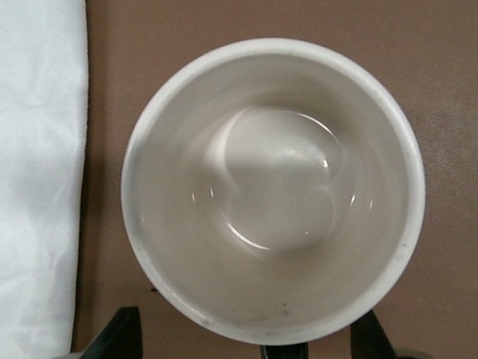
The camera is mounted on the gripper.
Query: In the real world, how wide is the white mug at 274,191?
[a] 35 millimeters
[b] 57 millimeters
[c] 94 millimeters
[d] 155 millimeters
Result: c
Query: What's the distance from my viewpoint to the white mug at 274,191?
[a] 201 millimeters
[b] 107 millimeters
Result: a
